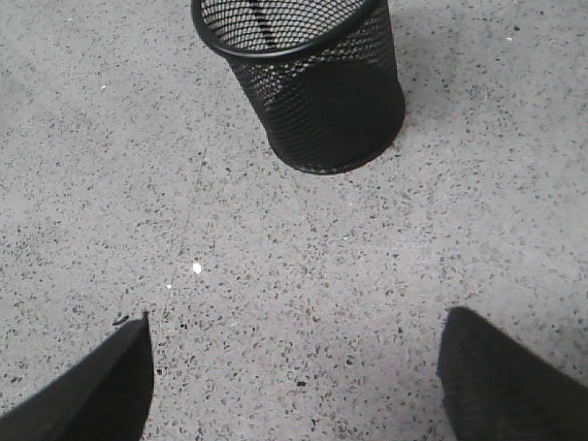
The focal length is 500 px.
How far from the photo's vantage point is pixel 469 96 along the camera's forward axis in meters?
0.275

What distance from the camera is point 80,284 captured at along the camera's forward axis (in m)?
0.292

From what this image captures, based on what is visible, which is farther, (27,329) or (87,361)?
(27,329)

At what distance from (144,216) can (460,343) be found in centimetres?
23.5

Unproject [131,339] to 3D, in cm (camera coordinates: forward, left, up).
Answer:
(10.2, 3.2, -2.4)

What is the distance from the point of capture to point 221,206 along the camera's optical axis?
28.9cm

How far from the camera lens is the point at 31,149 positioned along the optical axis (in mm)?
356

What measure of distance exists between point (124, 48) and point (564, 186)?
0.311 metres

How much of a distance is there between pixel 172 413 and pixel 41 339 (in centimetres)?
9.4

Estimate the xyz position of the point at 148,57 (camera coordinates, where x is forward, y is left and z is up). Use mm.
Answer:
(367, 106, 118)

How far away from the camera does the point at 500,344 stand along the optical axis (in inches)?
3.68

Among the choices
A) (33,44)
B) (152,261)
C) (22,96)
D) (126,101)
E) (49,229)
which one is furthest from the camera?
(33,44)

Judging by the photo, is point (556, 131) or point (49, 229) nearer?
point (556, 131)

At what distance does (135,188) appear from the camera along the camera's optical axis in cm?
31.3

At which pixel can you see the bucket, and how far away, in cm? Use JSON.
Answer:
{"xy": [311, 70], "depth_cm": 20.9}

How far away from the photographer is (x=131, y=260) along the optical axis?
11.39 inches

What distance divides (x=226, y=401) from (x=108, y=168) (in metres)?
0.172

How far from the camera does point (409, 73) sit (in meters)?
0.294
